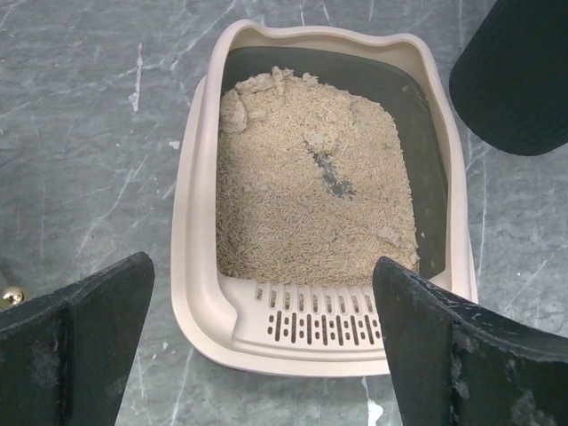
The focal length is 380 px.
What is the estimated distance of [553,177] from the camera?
0.517 m

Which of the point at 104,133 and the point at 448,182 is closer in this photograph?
the point at 448,182

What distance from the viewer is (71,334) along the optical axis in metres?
0.089

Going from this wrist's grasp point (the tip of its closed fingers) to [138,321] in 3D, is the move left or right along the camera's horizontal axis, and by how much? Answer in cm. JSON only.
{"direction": "left", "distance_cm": 4.3}

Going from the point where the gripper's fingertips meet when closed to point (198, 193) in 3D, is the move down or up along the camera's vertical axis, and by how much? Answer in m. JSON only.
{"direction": "up", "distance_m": 0.034}

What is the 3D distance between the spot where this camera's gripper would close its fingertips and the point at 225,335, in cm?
16.7

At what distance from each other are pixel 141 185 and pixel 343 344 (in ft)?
0.879

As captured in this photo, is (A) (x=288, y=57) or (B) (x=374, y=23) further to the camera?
(B) (x=374, y=23)

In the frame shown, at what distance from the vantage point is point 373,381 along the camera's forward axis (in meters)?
0.381

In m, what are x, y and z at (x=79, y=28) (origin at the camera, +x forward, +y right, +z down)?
(0.482, -0.261, -0.235)

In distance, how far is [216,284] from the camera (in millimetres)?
305

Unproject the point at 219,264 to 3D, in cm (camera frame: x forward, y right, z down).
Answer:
(38.7, -6.5, 5.3)

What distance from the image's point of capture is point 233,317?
297mm

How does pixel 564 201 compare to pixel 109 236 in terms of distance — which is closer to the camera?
pixel 109 236

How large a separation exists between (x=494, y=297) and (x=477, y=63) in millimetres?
287

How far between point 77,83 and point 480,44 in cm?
49.4

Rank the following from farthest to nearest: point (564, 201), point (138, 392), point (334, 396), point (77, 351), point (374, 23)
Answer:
point (374, 23)
point (564, 201)
point (334, 396)
point (138, 392)
point (77, 351)

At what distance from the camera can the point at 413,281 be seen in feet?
0.369

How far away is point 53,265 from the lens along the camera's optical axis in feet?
1.220

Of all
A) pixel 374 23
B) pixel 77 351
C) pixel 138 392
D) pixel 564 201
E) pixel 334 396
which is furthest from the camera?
pixel 374 23

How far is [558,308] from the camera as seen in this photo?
443 millimetres

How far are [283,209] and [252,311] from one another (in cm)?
13.8

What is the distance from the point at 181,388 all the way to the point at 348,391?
0.525 feet

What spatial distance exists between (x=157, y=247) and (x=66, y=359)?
0.319m

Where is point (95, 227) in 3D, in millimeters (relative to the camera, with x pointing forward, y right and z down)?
(392, -196, 15)

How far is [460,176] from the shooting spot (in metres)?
0.359

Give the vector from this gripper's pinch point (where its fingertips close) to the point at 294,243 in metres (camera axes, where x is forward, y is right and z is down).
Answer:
(0.255, 0.019, 0.014)
